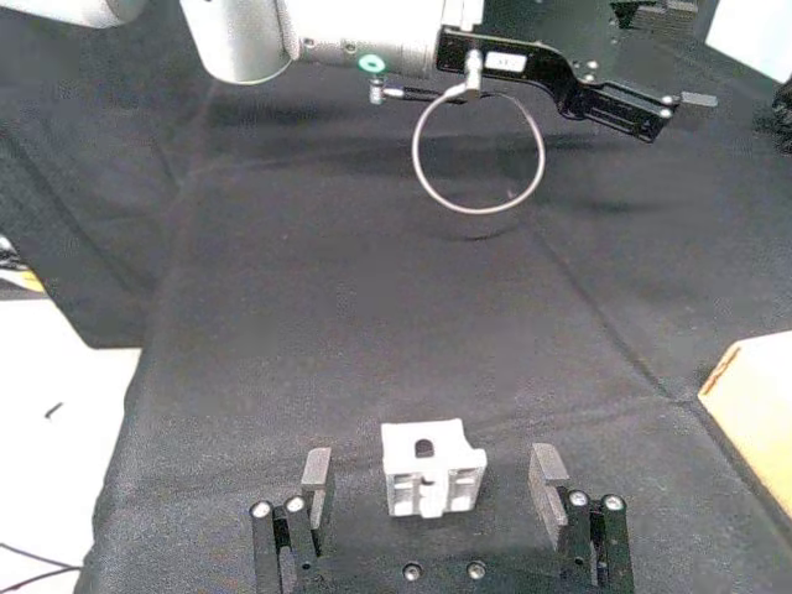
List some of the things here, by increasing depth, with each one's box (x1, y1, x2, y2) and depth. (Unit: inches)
1. white plastic part: [381, 418, 488, 519], 6.5 in
2. white plastic part: [181, 0, 291, 84], 10.4 in

